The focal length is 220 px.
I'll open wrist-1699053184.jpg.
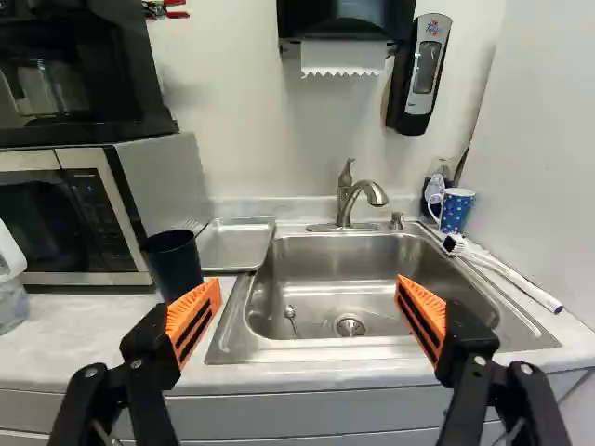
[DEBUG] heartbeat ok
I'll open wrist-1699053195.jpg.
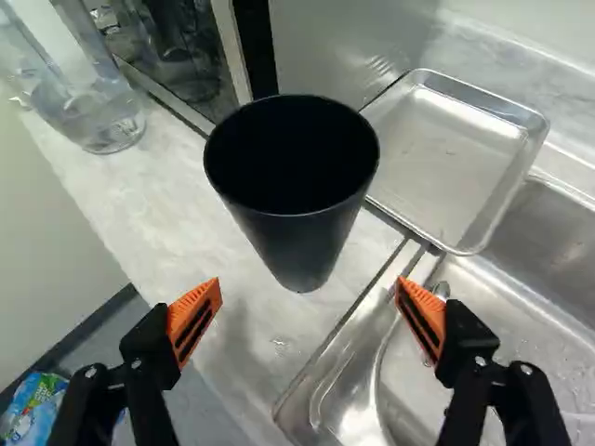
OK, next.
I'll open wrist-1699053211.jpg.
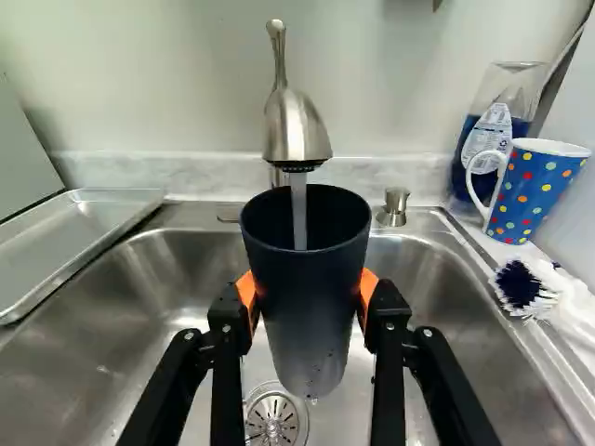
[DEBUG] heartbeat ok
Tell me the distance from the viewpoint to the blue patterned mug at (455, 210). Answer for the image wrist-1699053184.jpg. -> 0.716m
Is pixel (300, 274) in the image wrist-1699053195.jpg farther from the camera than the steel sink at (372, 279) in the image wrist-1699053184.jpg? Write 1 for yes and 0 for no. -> 0
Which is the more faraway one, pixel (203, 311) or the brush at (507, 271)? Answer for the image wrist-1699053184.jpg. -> the brush at (507, 271)
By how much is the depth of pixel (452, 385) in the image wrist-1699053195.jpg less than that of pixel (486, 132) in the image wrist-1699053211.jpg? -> 0.235m
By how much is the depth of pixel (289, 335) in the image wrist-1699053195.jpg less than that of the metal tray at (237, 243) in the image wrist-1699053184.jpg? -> 0.496m
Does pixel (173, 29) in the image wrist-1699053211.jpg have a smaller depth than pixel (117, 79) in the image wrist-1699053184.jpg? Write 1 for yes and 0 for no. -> 1
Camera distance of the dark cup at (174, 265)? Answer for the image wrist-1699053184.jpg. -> 0.379m
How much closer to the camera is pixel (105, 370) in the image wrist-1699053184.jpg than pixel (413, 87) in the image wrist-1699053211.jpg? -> 0.280m
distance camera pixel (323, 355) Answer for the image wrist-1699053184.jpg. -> 0.377m
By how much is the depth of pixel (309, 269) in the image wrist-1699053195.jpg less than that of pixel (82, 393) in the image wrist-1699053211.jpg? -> 0.124m
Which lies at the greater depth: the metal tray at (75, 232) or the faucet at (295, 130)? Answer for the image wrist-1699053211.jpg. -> the metal tray
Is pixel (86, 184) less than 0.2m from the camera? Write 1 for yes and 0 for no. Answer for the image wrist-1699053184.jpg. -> 0
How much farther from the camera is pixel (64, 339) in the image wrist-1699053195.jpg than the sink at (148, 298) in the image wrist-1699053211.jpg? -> 0.534m
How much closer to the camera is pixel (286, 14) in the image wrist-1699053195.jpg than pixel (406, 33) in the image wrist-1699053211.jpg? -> 0.185m
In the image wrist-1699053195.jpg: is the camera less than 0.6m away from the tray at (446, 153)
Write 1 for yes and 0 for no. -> 1
